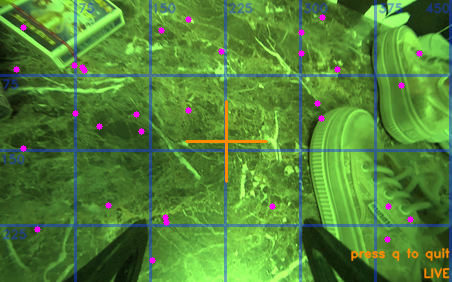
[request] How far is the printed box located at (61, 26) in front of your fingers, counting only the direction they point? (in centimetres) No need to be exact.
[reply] About 12 cm.
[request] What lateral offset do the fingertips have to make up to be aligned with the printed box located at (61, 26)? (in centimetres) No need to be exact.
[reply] 16 cm left.
